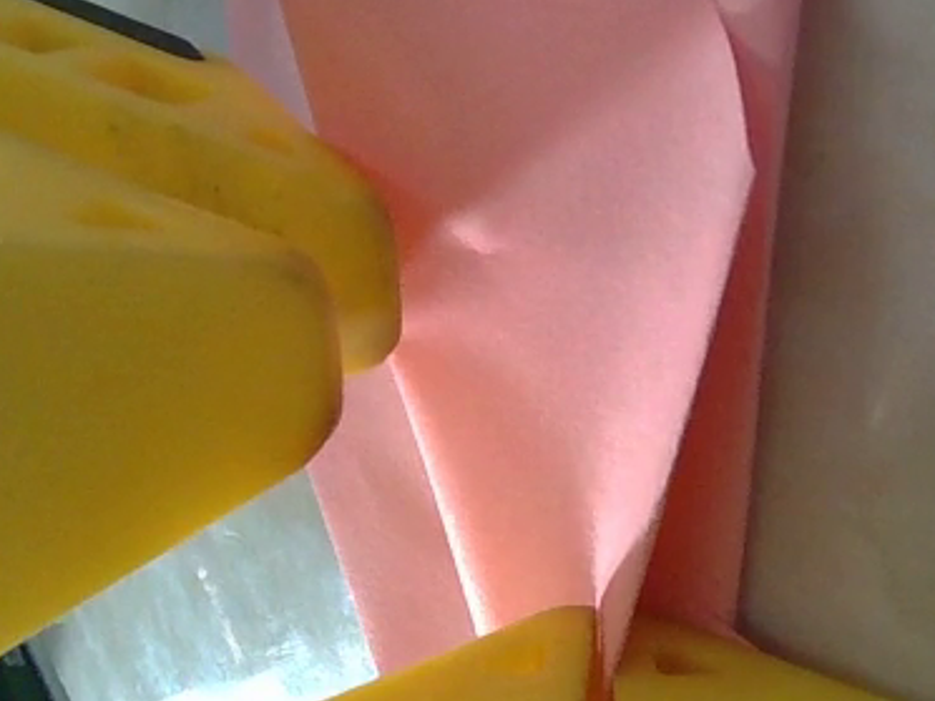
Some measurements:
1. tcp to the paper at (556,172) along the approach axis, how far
14 millimeters.
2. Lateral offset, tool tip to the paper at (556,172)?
Left: 5 millimeters.
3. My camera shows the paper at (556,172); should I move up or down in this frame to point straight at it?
Up.
